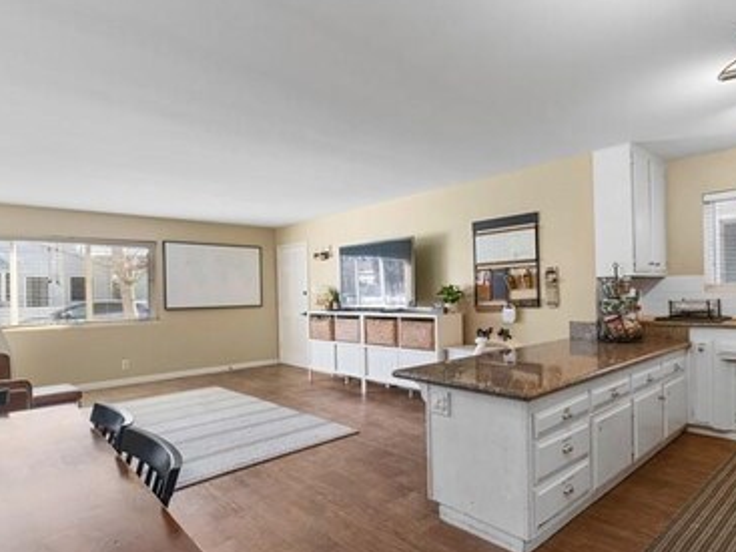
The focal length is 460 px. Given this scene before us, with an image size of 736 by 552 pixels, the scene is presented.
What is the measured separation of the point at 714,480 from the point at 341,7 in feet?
10.8

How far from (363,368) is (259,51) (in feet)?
13.0

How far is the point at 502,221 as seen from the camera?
15.0 ft

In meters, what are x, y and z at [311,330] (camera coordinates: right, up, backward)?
(-0.72, -0.76, -6.40)

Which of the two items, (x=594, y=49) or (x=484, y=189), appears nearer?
(x=594, y=49)

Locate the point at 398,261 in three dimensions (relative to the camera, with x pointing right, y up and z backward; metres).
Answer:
(0.41, 0.16, -5.47)

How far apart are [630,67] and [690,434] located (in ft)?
9.31

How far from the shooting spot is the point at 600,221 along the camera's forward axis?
3735 mm

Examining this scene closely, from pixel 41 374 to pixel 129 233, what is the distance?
82.1 inches

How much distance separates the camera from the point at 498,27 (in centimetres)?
200

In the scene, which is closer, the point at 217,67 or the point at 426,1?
the point at 426,1

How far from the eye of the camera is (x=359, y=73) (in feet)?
8.12

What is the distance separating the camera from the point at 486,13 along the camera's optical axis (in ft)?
6.23

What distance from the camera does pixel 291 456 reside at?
3.43 metres

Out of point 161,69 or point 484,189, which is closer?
point 161,69

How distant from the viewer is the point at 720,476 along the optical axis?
2601 millimetres

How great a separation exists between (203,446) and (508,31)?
3565 mm

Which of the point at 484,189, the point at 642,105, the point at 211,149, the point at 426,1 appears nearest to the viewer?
the point at 426,1

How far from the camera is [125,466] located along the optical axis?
1.40 meters

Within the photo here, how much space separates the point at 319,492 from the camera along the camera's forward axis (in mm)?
2801

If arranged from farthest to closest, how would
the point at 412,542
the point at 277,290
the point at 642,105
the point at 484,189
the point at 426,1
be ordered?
the point at 277,290
the point at 484,189
the point at 642,105
the point at 412,542
the point at 426,1

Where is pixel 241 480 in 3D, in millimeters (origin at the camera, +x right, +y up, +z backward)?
(-799, -1342, -3055)

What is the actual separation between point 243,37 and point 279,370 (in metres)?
5.83
